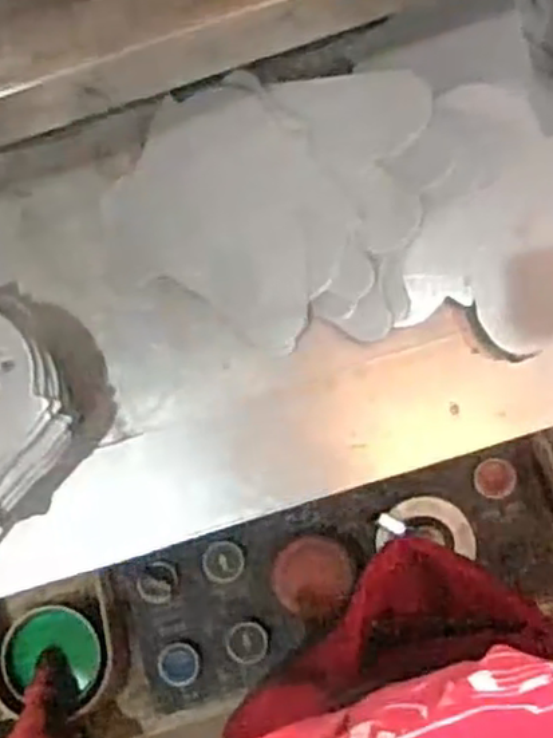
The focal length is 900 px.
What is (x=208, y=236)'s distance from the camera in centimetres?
56.7

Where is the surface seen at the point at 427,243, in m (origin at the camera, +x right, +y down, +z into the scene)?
(0.090, -0.074, 0.549)

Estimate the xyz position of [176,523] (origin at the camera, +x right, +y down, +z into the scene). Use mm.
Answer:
(-65, 100, 576)

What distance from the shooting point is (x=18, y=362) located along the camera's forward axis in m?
0.506

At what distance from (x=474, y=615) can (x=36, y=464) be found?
0.877 feet

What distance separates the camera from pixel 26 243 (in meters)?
0.579

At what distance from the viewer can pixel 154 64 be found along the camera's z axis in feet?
1.579

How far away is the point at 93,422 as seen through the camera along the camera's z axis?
0.574m

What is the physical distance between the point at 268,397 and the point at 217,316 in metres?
0.059

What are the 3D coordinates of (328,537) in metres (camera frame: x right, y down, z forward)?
(0.036, 0.117, 0.615)

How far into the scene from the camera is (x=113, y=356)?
57.5 centimetres

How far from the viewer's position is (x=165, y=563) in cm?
62.7

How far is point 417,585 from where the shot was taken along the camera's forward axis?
53.2 centimetres

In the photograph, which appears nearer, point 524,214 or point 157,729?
point 524,214

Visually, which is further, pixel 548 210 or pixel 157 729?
pixel 157 729

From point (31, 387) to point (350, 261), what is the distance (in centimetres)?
20.1

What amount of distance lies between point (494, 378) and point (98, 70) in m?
0.289

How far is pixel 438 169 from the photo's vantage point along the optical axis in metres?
0.539

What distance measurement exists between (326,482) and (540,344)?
0.155 metres

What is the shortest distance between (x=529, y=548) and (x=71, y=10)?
435mm
